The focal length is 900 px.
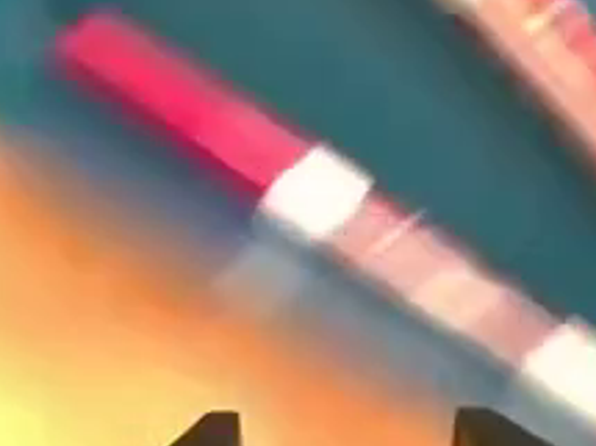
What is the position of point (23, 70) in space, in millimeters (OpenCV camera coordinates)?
(-52, -28, 170)

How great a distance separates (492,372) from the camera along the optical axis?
0.616 ft

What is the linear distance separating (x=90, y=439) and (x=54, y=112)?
0.216ft

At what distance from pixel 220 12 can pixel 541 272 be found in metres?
0.082

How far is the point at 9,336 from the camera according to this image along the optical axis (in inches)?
6.95

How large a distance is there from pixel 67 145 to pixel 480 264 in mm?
85

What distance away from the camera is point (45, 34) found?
6.68 inches

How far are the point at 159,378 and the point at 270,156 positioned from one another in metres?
0.052

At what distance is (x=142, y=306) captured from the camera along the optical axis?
17.8cm

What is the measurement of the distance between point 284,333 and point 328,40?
2.29 inches

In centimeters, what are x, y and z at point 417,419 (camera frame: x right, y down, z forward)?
(2.5, 4.1, 18.7)

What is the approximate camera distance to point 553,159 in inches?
7.19

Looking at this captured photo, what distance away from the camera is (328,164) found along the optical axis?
6.79 inches

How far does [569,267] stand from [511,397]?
30mm

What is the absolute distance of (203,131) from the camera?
167mm

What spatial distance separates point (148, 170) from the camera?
0.175 meters

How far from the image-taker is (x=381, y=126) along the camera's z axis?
17.8 centimetres

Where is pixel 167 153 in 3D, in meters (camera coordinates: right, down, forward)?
(-0.025, -0.013, 0.175)
